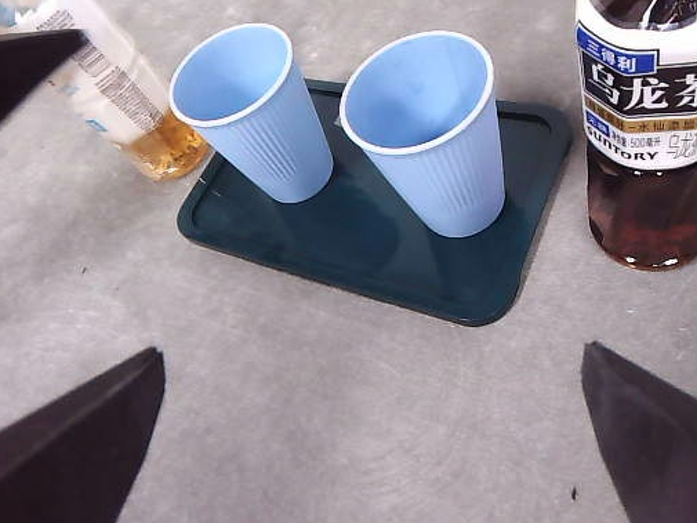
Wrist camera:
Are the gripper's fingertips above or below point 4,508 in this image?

above

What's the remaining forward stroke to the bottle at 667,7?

12.1cm

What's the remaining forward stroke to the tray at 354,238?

28.6cm

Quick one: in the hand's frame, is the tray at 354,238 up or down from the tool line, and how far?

9.6cm down

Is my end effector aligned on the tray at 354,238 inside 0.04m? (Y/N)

N

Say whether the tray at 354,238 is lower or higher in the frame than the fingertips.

higher

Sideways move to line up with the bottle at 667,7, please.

10.0cm to the right

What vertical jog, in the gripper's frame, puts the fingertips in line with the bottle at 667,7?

6.1cm up

